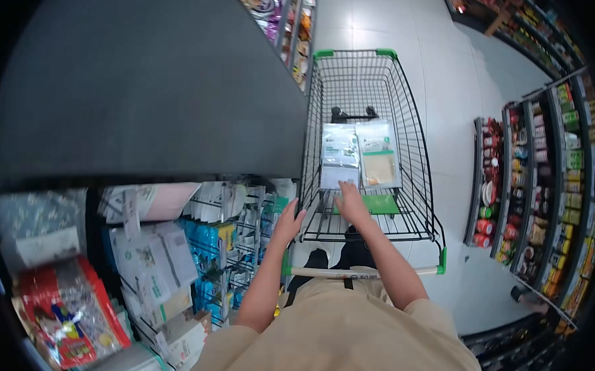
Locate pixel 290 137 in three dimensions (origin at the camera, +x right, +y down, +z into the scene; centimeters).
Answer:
(-3.8, -27.5, 114.5)

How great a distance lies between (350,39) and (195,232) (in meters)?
1.819

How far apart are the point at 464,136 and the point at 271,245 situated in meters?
1.738

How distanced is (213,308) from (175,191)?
2.157ft

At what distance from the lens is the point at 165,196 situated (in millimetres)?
498

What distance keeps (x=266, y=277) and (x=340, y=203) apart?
28.5 centimetres

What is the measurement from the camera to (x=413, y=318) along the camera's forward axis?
0.268 metres

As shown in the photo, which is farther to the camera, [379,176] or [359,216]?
[379,176]

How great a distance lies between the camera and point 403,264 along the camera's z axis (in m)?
0.395

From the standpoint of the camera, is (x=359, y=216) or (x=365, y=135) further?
(x=365, y=135)

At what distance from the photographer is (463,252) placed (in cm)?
127.3

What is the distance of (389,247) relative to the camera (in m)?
0.433

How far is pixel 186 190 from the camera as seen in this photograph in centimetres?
56.1

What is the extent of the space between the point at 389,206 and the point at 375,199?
6.7 centimetres

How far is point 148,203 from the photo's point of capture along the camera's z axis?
45.9 cm

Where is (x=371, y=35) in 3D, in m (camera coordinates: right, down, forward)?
(0.663, -1.344, 1.381)

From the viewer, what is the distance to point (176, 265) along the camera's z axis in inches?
20.65

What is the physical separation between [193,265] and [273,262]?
1.020ft

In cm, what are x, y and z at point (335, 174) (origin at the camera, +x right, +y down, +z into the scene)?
(18.4, -5.2, 97.5)

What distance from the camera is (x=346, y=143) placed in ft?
3.225
